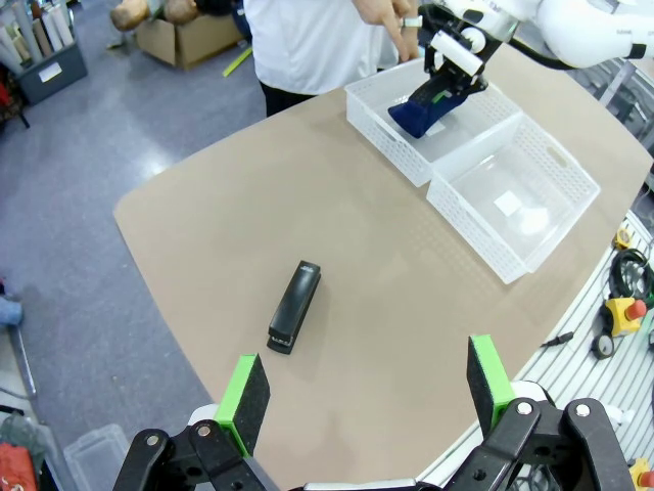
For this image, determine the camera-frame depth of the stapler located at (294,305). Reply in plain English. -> It's about 44.5 centimetres away.
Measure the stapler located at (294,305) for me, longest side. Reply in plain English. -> Approximately 11.9 centimetres.
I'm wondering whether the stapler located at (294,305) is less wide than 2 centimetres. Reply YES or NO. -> NO
